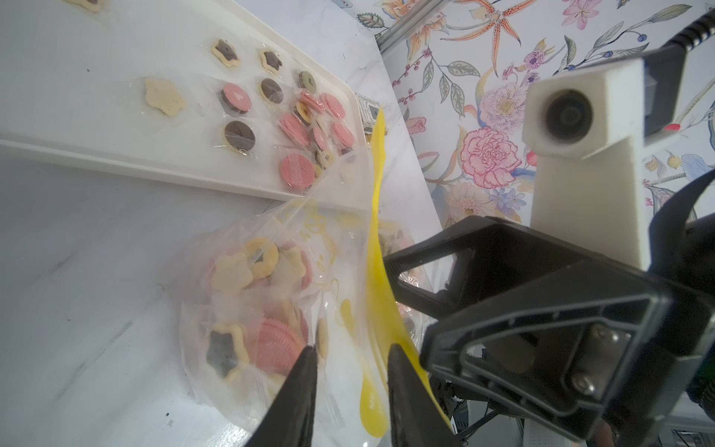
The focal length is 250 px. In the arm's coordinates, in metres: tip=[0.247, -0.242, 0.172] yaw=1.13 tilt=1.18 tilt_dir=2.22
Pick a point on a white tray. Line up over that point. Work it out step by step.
White tray: pixel (70, 53)
Going straight down, the gripper lands at: (354, 359)
Error right in the picture ≈ -0.137 m
Error up in the picture ≈ 0.183 m
Picture right, in the arm's axes = (cos(yaw), sin(yaw)) = (cos(1.13), sin(1.13)) = (0.427, 0.904)
Picture up, in the arm's axes = (-sin(yaw), cos(yaw)) = (-0.904, 0.427)
Move = error right * picture right + error up * picture up = -0.137 * (0.427, 0.904) + 0.183 * (-0.904, 0.427) = (-0.224, -0.046) m
Goal = tip + move = (0.247, -0.242) + (-0.224, -0.046) = (0.023, -0.288) m
Length of the move = sqrt((-0.224)^2 + (-0.046)^2) = 0.229 m
Already lined up (within 0.02 m)? 0.229 >= 0.02, so no
